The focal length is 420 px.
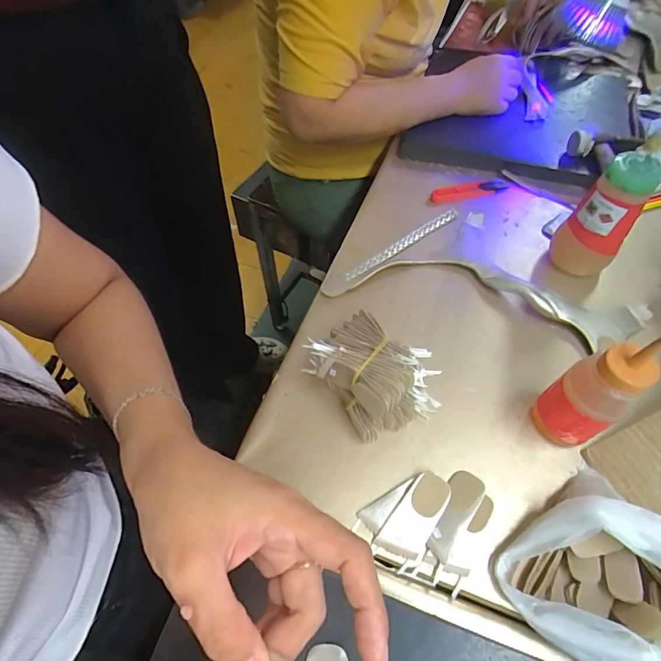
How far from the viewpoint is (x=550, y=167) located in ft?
1.797

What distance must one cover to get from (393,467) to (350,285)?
0.205 meters

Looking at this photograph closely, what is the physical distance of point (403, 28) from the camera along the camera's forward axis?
22.29 inches

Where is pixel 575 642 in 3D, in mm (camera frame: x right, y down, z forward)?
(160, 204, 271)

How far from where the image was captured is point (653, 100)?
640 mm

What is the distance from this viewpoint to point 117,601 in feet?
1.031

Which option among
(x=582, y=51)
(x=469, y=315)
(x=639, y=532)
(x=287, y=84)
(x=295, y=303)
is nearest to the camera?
(x=639, y=532)

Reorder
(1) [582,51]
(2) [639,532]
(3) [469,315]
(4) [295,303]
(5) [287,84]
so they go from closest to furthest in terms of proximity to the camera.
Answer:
(2) [639,532] → (3) [469,315] → (5) [287,84] → (1) [582,51] → (4) [295,303]

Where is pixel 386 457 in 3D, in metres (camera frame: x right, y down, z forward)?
(0.050, 0.112, 0.365)

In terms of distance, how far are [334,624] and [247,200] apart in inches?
32.15

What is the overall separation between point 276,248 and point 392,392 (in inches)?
30.07

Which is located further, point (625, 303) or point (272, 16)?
point (272, 16)

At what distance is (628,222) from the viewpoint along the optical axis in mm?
407

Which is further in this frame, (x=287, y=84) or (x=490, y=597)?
(x=287, y=84)

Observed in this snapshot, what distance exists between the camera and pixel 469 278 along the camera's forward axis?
47.1cm

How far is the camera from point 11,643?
0.249 m

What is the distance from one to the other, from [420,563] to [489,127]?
579 mm

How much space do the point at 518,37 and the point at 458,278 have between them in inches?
23.55

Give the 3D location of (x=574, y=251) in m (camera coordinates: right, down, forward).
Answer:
(0.263, -0.085, 0.448)

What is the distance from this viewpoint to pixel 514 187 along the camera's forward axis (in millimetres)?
557

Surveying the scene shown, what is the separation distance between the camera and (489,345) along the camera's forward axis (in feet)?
1.412

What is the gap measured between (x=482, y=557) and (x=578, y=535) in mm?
72

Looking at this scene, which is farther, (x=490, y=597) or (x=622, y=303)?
(x=622, y=303)
